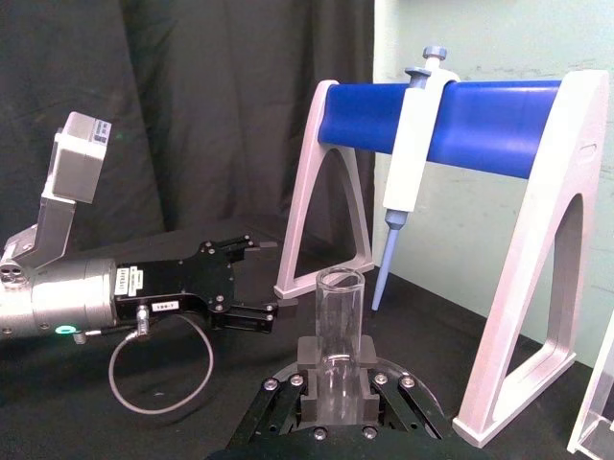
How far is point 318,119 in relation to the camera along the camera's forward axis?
1.501ft

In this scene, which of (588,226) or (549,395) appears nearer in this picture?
(588,226)

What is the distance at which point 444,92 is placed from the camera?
32.1 cm

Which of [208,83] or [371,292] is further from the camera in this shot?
[208,83]

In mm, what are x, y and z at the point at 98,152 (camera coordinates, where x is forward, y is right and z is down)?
(221, -123, -46)

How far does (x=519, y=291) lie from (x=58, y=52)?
0.67 meters

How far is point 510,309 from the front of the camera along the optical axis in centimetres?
27.0

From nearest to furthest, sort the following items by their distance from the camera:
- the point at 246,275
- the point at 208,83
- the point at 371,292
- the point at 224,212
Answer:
the point at 371,292 → the point at 246,275 → the point at 208,83 → the point at 224,212

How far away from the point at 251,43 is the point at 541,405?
698 mm

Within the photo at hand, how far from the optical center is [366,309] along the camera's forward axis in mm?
493

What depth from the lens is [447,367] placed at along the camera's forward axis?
0.39m

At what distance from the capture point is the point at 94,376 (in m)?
0.38

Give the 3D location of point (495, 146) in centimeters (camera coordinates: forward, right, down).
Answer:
(28.6, 14.4, -6.4)

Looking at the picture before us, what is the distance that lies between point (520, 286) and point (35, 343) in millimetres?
497

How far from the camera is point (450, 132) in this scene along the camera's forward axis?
1.038 ft

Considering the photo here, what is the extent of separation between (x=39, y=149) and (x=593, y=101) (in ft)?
2.28

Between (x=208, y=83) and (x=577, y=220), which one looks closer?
(x=577, y=220)

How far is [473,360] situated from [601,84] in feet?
0.93

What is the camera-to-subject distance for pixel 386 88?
0.38 meters

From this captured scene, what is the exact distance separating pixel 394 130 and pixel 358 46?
0.45 metres

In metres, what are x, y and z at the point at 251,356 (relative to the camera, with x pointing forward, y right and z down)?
(0.407, -0.059, 0.137)

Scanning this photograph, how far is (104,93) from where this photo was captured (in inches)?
23.71

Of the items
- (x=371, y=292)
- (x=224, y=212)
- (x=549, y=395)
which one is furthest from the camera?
(x=224, y=212)
